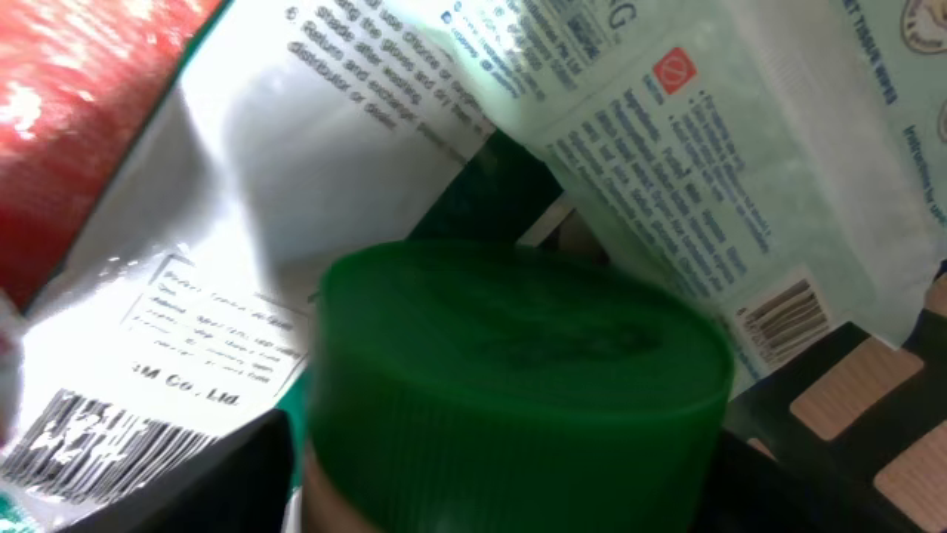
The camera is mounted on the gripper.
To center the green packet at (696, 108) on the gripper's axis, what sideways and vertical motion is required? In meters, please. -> Right: 0.034 meters, then up: 0.062 meters
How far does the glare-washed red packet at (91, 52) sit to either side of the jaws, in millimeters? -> Left: 60 millimeters
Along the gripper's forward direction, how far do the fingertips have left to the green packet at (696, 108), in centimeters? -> 0.5 centimeters
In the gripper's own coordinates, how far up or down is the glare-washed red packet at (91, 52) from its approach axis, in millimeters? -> Up: 70 millimeters
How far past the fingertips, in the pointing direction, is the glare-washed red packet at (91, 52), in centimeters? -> 1.1 centimeters
